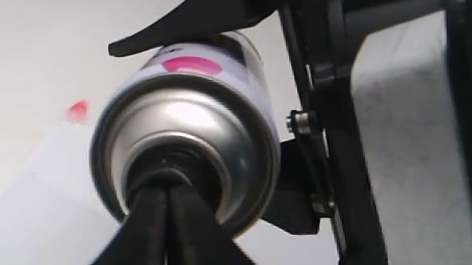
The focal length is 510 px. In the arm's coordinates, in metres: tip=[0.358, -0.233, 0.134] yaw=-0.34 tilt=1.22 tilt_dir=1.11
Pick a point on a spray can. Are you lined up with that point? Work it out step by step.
Spray can: pixel (186, 141)
Where the gripper would land if it went straight down: below the picture
Gap right in the picture ≈ 0.003 m
Gap up in the picture ≈ 0.029 m
Picture right, in the arm's axes = (cos(yaw), sin(yaw)) = (cos(-0.34), sin(-0.34)) = (0.943, -0.333)
Picture up, in the arm's axes = (-sin(yaw), cos(yaw)) = (0.333, 0.943)
Move = gap right × picture right + gap up × picture up = 0.003 × (0.943, -0.333) + 0.029 × (0.333, 0.943) = (0.012, 0.026) m
Target = tip + move = (0.358, -0.233) + (0.012, 0.026) = (0.370, -0.207) m
Length of the move = √(0.012² + 0.026²) = 0.029 m
Lined up (within 0.02 m)? 0.029 ≥ 0.02, so no
